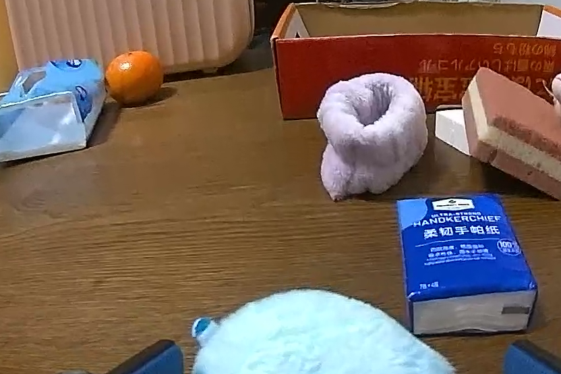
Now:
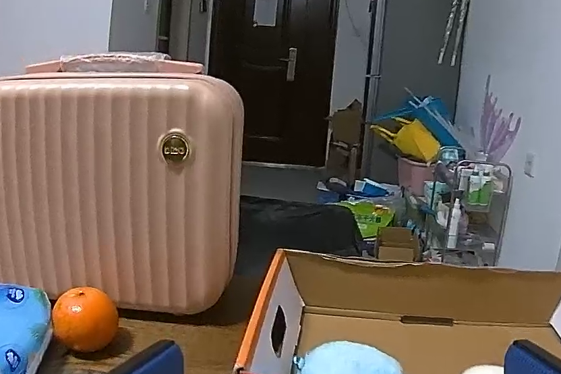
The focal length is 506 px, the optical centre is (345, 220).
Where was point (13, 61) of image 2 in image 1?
out of view
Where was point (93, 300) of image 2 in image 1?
[140, 57]
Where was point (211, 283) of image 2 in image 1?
[237, 35]
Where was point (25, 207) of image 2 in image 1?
[70, 7]
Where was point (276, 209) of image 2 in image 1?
hidden
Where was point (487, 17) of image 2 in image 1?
out of view
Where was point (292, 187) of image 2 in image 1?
hidden
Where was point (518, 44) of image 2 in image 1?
out of view
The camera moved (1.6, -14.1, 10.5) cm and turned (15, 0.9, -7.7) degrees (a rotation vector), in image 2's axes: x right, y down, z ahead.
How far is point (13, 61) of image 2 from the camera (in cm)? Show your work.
Match in image 1: out of view, so can't triangulate
Depth by eye ~ 231.4 cm
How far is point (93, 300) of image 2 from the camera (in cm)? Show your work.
Match in image 1: (140, 57)
Lens distortion: too large to triangulate
Depth by eye ~ 40.7 cm
